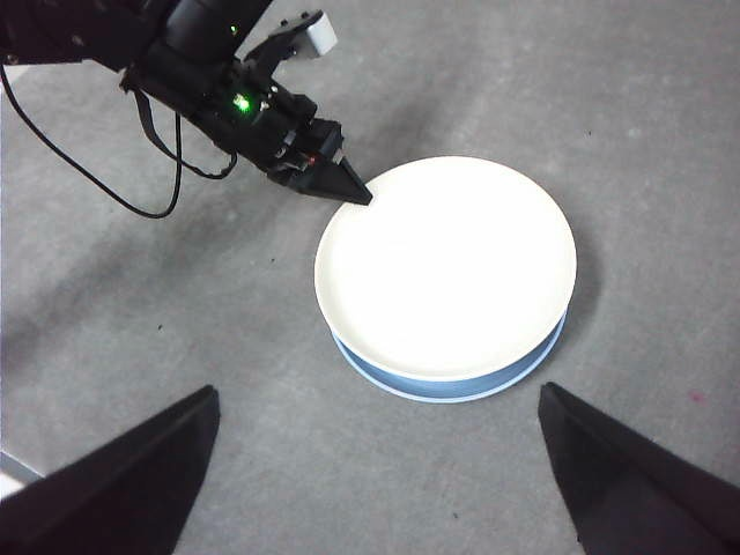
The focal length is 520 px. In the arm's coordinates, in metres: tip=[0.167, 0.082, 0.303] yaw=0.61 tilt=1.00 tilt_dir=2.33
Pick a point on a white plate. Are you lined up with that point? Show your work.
White plate: pixel (445, 278)
Where the gripper would land if lowered straight down: below the image
Offset right in the image ≈ 0.000 m
Offset up in the image ≈ 0.198 m
Image right, in the arm's axes = (cos(yaw), sin(yaw)) = (cos(0.61), sin(0.61)) = (0.820, 0.573)
Image up, in the arm's axes = (-sin(yaw), cos(yaw)) = (-0.573, 0.820)
Move = offset right × image right + offset up × image up = 0.000 × (0.820, 0.573) + 0.198 × (-0.573, 0.820) = (-0.113, 0.162) m
Target = tip + move = (0.167, 0.082) + (-0.113, 0.162) = (0.054, 0.244) m
Length of the move = √((-0.113)² + 0.162²) = 0.198 m
Lined up (within 0.02 m)? 0.198 ≥ 0.02, so no
